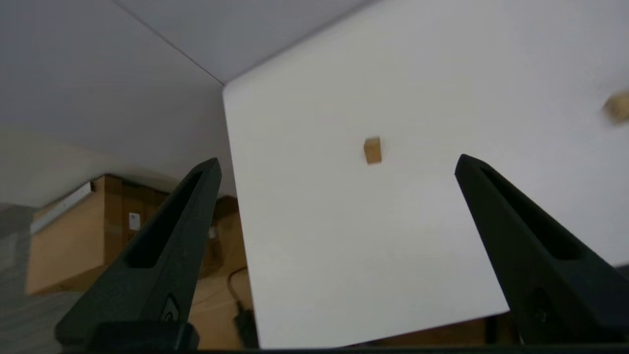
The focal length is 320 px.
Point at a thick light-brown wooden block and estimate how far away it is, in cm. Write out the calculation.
Position in the image: (372, 141)
Edges: (371, 137), (373, 163)
Size in the image = √((373 − 371)² + (163 − 137)²) = 26 px
Physical size ≈ 4.5 cm
Distance from the camera = focal length × physical size ÷ size in the image = 320 × 4.5 ÷ 26 = 55.4 cm
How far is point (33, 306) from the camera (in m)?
2.026
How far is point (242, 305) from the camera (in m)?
1.410
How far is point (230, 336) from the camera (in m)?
1.394
